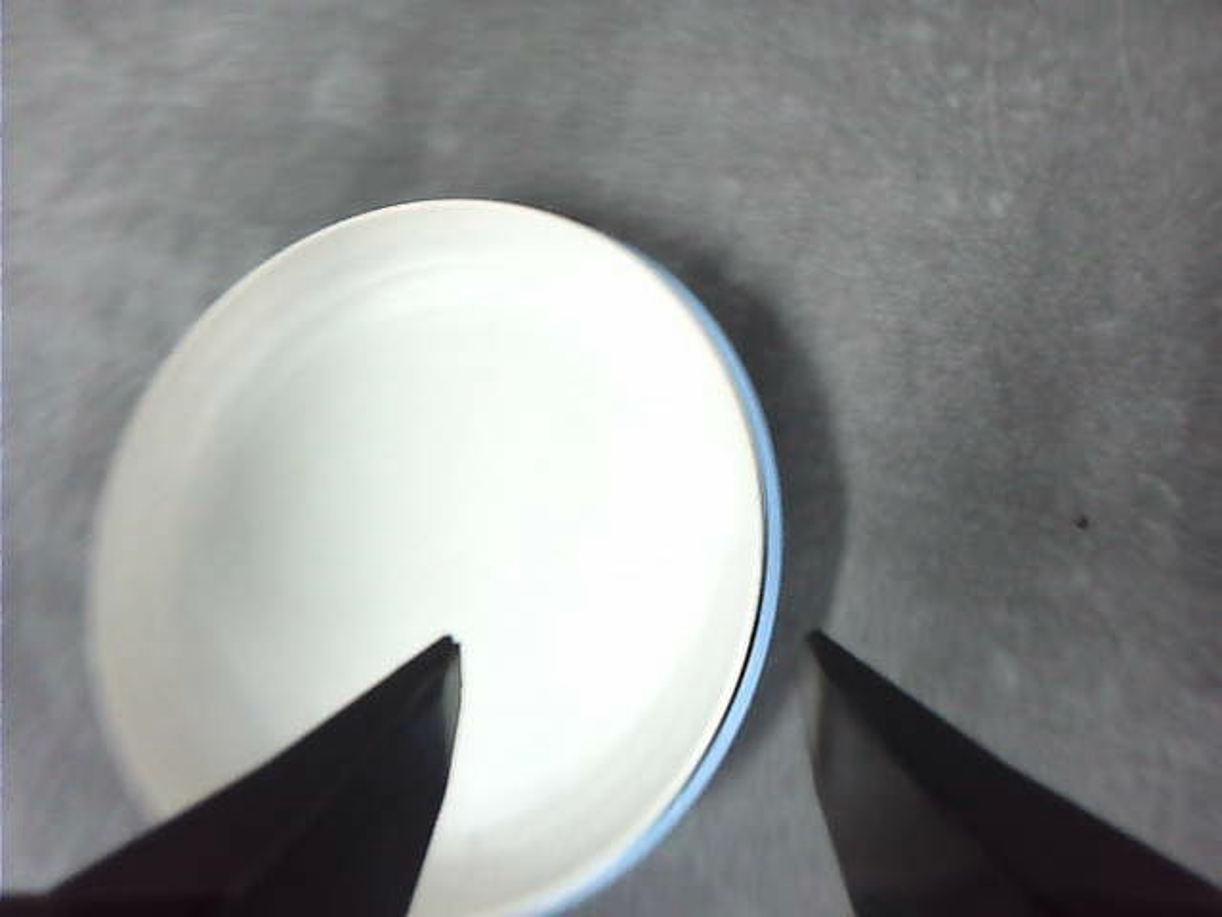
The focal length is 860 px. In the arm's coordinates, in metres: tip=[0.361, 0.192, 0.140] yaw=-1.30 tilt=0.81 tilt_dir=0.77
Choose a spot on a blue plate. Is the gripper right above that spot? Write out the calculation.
Blue plate: at (768, 556)
Spot straight below the gripper: (819, 699)
Offset right in the picture ~ -0.003 m
Offset up in the picture ~ 0.031 m
Picture right, in the arm's axes = (cos(yaw), sin(yaw)) = (cos(-1.30), sin(-1.30)) = (0.267, -0.964)
Picture up, in the arm's axes = (-sin(yaw), cos(yaw)) = (0.964, 0.267)
Move = offset right * picture right + offset up * picture up = -0.003 * (0.267, -0.964) + 0.031 * (0.964, 0.267) = (0.029, 0.011) m
Goal = tip + move = (0.361, 0.192) + (0.029, 0.011) = (0.390, 0.203) m
Distance to move = sqrt(0.029**2 + 0.011**2) = 0.031 m
Lined up (within 0.02 m)? 0.031 >= 0.02, so no
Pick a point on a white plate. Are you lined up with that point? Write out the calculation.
White plate: at (442, 556)
Spot straight below the gripper: (819, 699)
Offset right in the picture ~ -0.108 m
Offset up in the picture ~ 0.041 m
Picture right, in the arm's axes = (cos(yaw), sin(yaw)) = (cos(-1.30), sin(-1.30)) = (0.267, -0.964)
Picture up, in the arm's axes = (-sin(yaw), cos(yaw)) = (0.964, 0.267)
Move = offset right * picture right + offset up * picture up = -0.108 * (0.267, -0.964) + 0.041 * (0.964, 0.267) = (0.011, 0.115) m
Goal = tip + move = (0.361, 0.192) + (0.011, 0.115) = (0.372, 0.307) m
Distance to move = sqrt(0.011**2 + 0.115**2) = 0.116 m
Lined up (within 0.02 m)? 0.116 >= 0.02, so no
